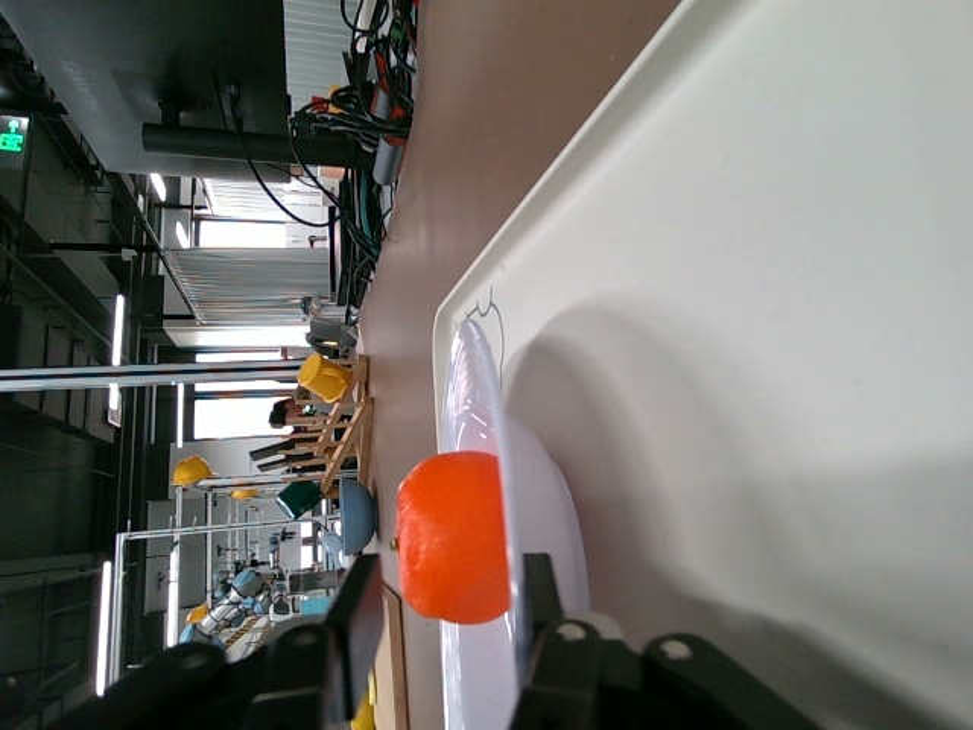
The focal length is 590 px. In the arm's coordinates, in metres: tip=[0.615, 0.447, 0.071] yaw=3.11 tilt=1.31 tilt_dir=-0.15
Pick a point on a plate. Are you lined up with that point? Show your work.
Plate: at (548, 517)
Going straight down, the gripper lands at: (654, 558)
Offset right in the image: about -0.011 m
Offset up in the image: about 0.013 m
Image right, in the arm's axes = (cos(yaw), sin(yaw)) = (cos(3.11), sin(3.11)) = (-1.000, 0.032)
Image up, in the arm's axes = (-sin(yaw), cos(yaw)) = (-0.032, -1.000)
Move = offset right * image right + offset up * image up = -0.011 * (-1.000, 0.032) + 0.013 * (-0.032, -1.000) = (0.011, -0.013) m
New position = tip + move = (0.615, 0.447) + (0.011, -0.013) = (0.626, 0.434) m
Distance to move = sqrt(0.011^2 + (-0.013)^2) = 0.017 m
Lined up (within 0.02 m)? 0.017 < 0.02, so yes
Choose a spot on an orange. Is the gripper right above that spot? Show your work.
Orange: at (452, 536)
Going straight down, the gripper lands at: (654, 558)
Offset right in the image: about -0.036 m
Offset up in the image: about 0.002 m
Image right, in the arm's axes = (cos(yaw), sin(yaw)) = (cos(3.11), sin(3.11)) = (-1.000, 0.032)
Image up, in the arm's axes = (-sin(yaw), cos(yaw)) = (-0.032, -1.000)
Move = offset right * image right + offset up * image up = -0.036 * (-1.000, 0.032) + 0.002 * (-0.032, -1.000) = (0.036, -0.003) m
New position = tip + move = (0.615, 0.447) + (0.036, -0.003) = (0.651, 0.444) m
Distance to move = sqrt(0.036^2 + (-0.003)^2) = 0.036 m
Lined up (within 0.02 m)? 0.036 >= 0.02, so no
